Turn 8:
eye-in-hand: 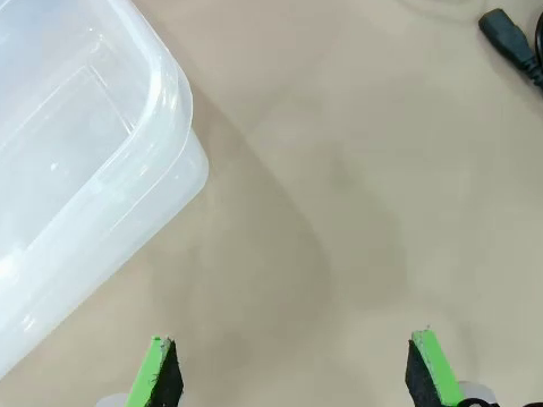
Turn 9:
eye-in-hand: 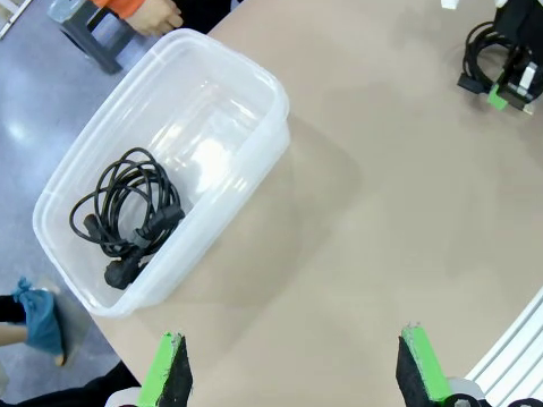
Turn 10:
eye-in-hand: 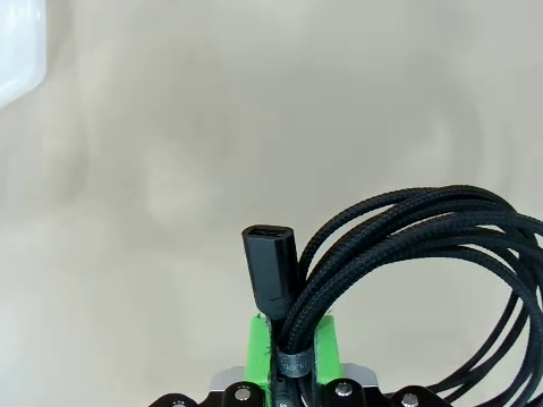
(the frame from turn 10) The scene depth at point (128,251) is 12.7 inches.
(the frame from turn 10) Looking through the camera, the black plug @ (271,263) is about 5.0 inches away.
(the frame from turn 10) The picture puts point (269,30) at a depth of 11.6 inches.
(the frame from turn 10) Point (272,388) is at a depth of 4.6 inches.
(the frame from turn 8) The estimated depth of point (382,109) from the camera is 10.0 inches.
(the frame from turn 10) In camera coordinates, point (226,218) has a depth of 12.3 inches.
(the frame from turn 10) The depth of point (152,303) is 12.8 inches.
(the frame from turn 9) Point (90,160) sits 20.4 inches from the camera.
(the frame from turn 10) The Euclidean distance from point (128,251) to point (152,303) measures 1.9 inches.
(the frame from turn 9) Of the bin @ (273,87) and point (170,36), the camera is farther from point (170,36).
